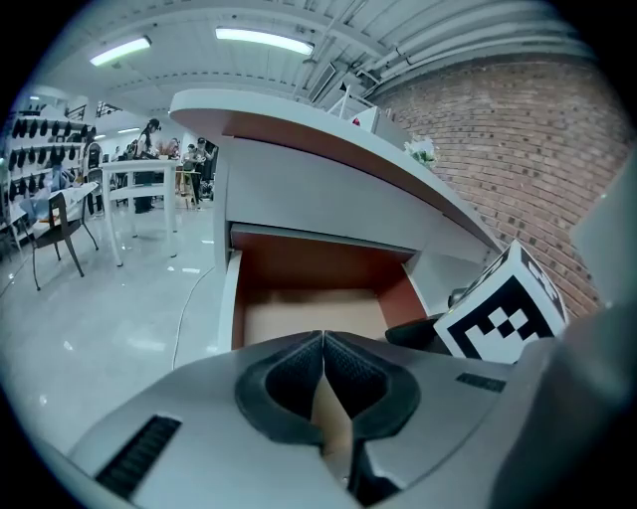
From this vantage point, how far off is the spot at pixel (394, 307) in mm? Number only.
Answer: 297
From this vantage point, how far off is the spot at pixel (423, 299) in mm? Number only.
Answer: 245
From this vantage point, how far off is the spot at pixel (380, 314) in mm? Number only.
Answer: 324
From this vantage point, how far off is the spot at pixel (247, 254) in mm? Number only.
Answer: 195
